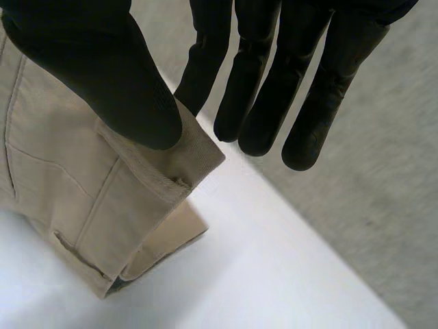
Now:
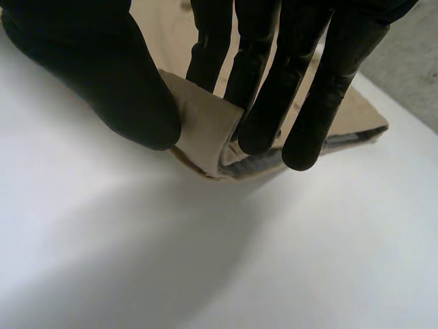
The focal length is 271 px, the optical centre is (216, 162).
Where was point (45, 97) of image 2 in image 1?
out of view
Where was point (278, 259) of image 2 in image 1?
out of view
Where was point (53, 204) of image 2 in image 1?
out of view
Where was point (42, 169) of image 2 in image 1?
out of view
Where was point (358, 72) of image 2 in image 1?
[243, 157]
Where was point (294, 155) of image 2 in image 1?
on the gripper
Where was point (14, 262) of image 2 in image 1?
out of view
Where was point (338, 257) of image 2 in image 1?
out of view
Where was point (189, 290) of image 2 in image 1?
out of view
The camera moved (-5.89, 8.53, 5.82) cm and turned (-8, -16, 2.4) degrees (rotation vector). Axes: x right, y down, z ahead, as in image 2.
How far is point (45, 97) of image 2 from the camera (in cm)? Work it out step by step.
In image 1: out of view, so can't triangulate
Depth by eye ≈ 19.7 cm
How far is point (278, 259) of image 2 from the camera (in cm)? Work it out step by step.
In image 1: out of view, so can't triangulate
Depth by eye ≈ 18.4 cm
